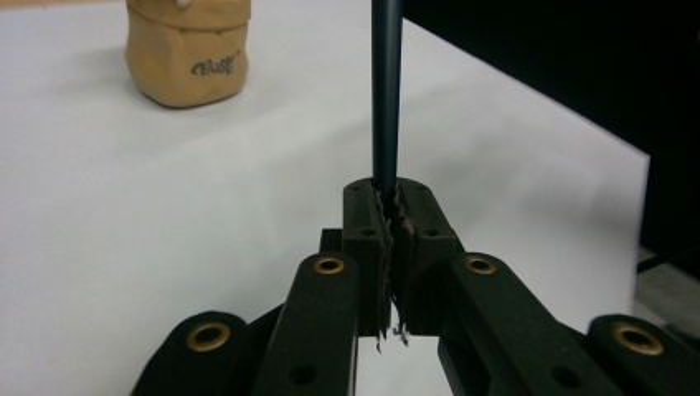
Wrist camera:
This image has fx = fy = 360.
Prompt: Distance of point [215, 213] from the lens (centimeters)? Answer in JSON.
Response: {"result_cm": 20.7}

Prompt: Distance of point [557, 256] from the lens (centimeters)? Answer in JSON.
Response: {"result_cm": 26.4}

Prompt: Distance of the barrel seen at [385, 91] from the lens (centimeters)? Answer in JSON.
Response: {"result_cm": 8.2}

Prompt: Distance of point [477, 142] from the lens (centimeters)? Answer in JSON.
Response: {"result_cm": 34.6}

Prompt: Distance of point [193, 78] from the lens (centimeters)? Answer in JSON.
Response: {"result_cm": 24.6}

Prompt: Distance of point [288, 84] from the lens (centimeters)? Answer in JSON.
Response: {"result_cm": 32.4}

